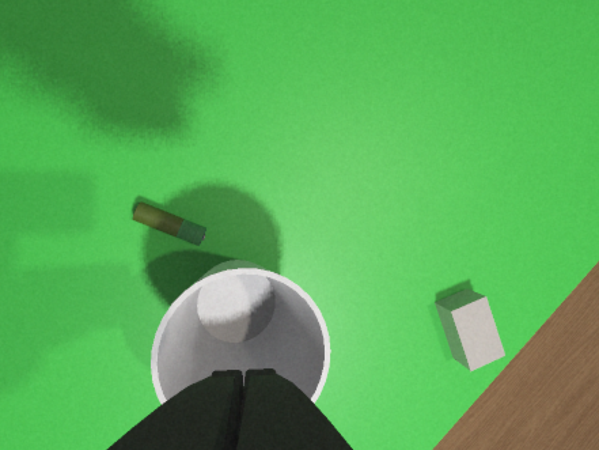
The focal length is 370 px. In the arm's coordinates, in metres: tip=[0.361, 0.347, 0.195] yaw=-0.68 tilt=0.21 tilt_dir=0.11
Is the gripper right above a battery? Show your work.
Battery: at (169, 223)
Going straight down, the gripper lands at: (231, 268)
Gap right in the image ≈ -0.042 m
Gap up in the image ≈ 0.029 m
Image right, in the arm's axes = (cos(yaw), sin(yaw)) = (cos(-0.68), sin(-0.68)) = (0.778, -0.629)
Image up, in the arm's axes = (-sin(yaw), cos(yaw)) = (0.629, 0.778)
Move = gap right × image right + gap up × image up = -0.042 × (0.778, -0.629) + 0.029 × (0.629, 0.778) = (-0.014, 0.049) m
Target = tip + move = (0.361, 0.347) + (-0.014, 0.049) = (0.347, 0.396) m
Length of the move = √((-0.014)² + 0.049²) = 0.051 m
Lined up (within 0.02 m)? 0.051 ≥ 0.02, so no
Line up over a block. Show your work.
Block: at (470, 329)
Going straight down, the gripper lands at: (231, 268)
Gap right in the image ≈ 0.179 m
Gap up in the image ≈ -0.062 m
Image right, in the arm's axes = (cos(yaw), sin(yaw)) = (cos(-0.68), sin(-0.68)) = (0.778, -0.629)
Image up, in the arm's axes = (-sin(yaw), cos(yaw)) = (0.629, 0.778)
Move = gap right × image right + gap up × image up = 0.179 × (0.778, -0.629) + (-0.062) × (0.629, 0.778) = (0.100, -0.161) m
Target = tip + move = (0.361, 0.347) + (0.100, -0.161) = (0.461, 0.186) m
Length of the move = √(0.100² + (-0.161)²) = 0.190 m
Lined up before moving (within 0.02 m)? 0.190 ≥ 0.02, so no
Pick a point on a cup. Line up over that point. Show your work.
Cup: at (241, 331)
Going straight down, the gripper lands at: (231, 268)
Gap right in the image ≈ 0.006 m
Gap up in the image ≈ -0.055 m
Image right, in the arm's axes = (cos(yaw), sin(yaw)) = (cos(-0.68), sin(-0.68)) = (0.778, -0.629)
Image up, in the arm's axes = (-sin(yaw), cos(yaw)) = (0.629, 0.778)
Move = gap right × image right + gap up × image up = 0.006 × (0.778, -0.629) + (-0.055) × (0.629, 0.778) = (-0.030, -0.047) m
Target = tip + move = (0.361, 0.347) + (-0.030, -0.047) = (0.331, 0.300) m
Length of the move = √((-0.030)² + (-0.047)²) = 0.056 m
Lined up before moving (within 0.02 m)? 0.056 ≥ 0.02, so no
